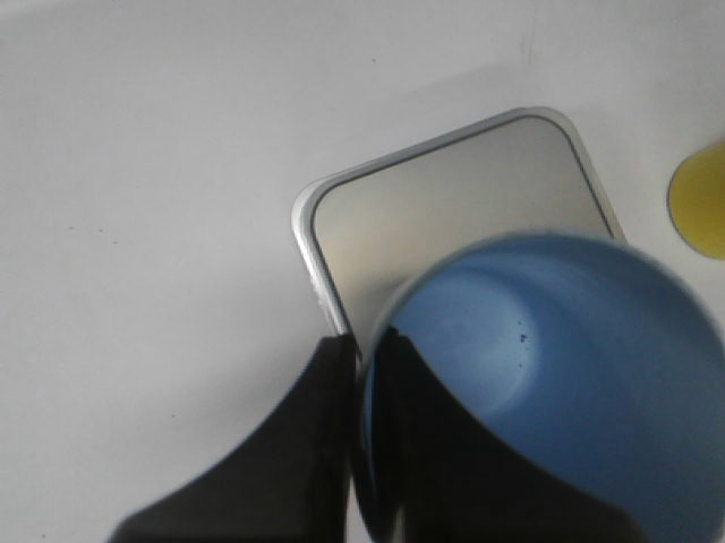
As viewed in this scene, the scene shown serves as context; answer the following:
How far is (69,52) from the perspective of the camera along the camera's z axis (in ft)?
0.93

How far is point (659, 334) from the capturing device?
155 mm

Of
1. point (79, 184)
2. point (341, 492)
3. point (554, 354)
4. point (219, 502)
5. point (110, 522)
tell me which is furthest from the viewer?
point (79, 184)

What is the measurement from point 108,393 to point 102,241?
0.236 ft

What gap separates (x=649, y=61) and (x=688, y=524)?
11.12 inches

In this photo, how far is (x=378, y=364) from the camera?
0.11 meters

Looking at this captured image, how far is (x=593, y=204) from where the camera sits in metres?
0.27

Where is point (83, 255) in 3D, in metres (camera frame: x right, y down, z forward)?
(-0.134, 0.004, 0.268)

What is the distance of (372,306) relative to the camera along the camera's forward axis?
0.25 metres

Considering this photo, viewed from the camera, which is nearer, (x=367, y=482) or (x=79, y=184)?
(x=367, y=482)

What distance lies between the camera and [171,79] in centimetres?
28.7

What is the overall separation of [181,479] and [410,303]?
0.15 m

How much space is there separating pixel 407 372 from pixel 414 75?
9.28 inches

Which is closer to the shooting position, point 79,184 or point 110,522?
point 110,522

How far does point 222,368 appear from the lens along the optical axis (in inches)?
10.61

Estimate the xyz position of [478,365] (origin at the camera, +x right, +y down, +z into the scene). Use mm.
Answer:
(39, 40, 186)

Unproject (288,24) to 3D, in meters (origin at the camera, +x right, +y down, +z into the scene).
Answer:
(-0.041, -0.120, 0.301)

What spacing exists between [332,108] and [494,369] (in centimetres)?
17.0

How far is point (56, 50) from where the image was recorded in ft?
0.92

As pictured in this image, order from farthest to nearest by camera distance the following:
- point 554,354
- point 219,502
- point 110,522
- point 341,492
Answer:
point 110,522 → point 554,354 → point 341,492 → point 219,502

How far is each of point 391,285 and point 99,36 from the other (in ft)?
0.65

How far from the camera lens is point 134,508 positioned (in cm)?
25.5

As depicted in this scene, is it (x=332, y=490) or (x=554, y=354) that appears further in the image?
(x=554, y=354)
